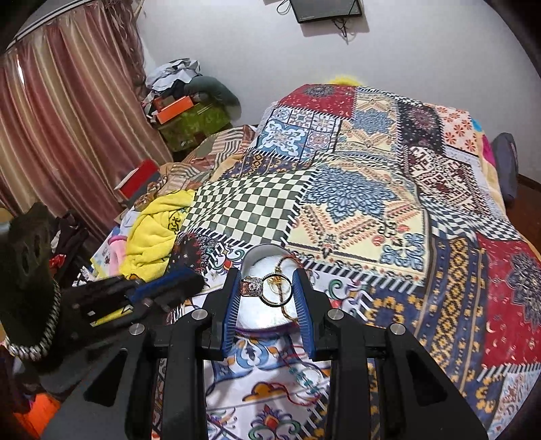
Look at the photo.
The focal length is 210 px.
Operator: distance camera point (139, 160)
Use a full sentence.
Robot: From the lens, point (139, 160) is about 1539 mm away.
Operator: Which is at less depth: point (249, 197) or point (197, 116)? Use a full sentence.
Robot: Checking point (249, 197) against point (197, 116), the one with less depth is point (249, 197).
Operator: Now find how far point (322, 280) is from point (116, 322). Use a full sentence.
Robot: Going straight from point (116, 322) to point (322, 280) covers 198 mm.
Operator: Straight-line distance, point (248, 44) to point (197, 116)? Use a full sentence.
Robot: The Euclidean distance from point (248, 44) to point (197, 116) measures 676 mm.
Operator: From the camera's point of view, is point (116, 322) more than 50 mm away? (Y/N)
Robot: Y
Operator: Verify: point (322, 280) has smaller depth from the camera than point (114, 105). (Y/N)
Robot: Y
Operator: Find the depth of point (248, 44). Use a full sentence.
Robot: The picture puts point (248, 44) at a depth of 1070 mm.
